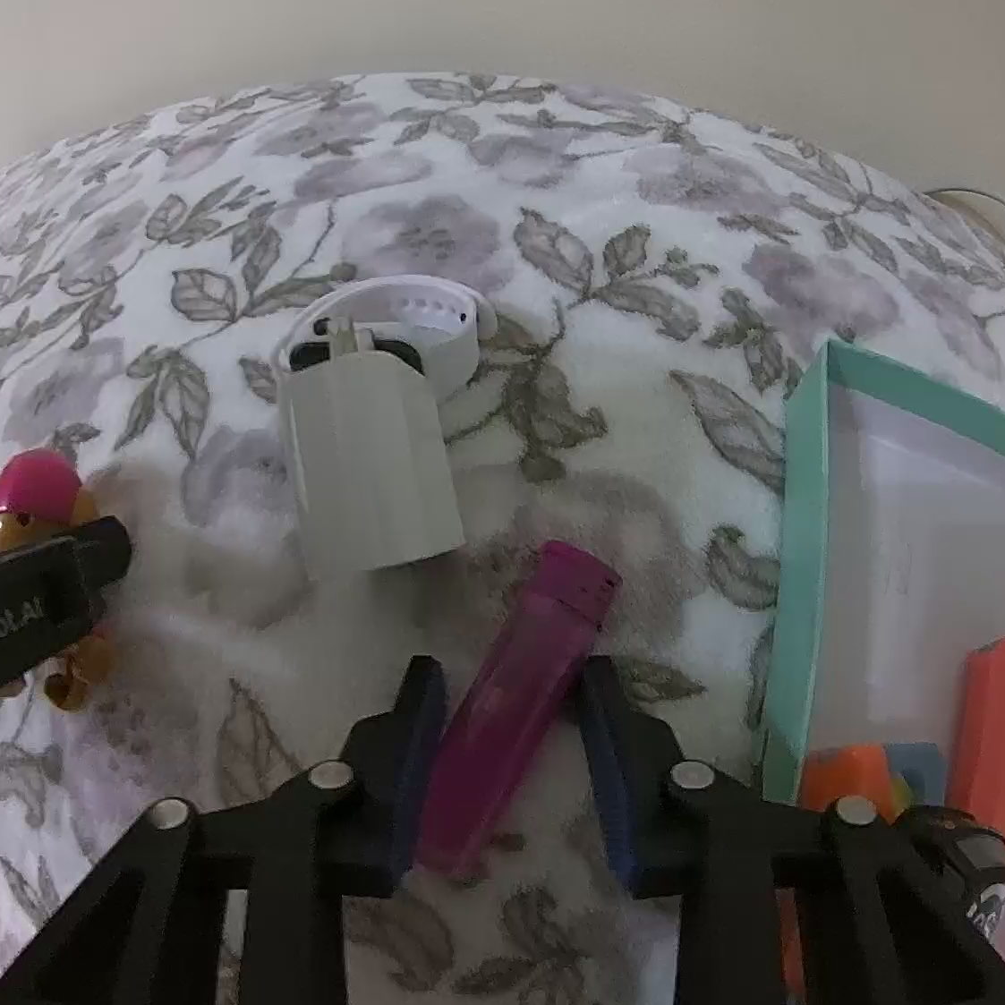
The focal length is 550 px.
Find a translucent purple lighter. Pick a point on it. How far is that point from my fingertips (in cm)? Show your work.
Where the fingertips would meet: pixel (509, 680), depth ≈ 12.9 cm
Translucent purple lighter: pixel (491, 740), depth ≈ 11.3 cm
Ahead = object depth - fingertip depth = 11.3 - 12.9 = -1.6 cm
Right of the fingertips ≈ -0.4 cm
Down from the fingertips ≈ 0.9 cm
Straight-line distance = √(ahead² + right² + down²) = √((-1.6)² + (-0.4)² + 0.9²) = 1.9 cm
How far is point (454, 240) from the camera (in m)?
0.19
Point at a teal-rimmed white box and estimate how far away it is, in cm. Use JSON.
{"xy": [939, 530], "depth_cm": 13.4}
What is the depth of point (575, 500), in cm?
14.4
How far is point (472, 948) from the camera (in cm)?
10.1
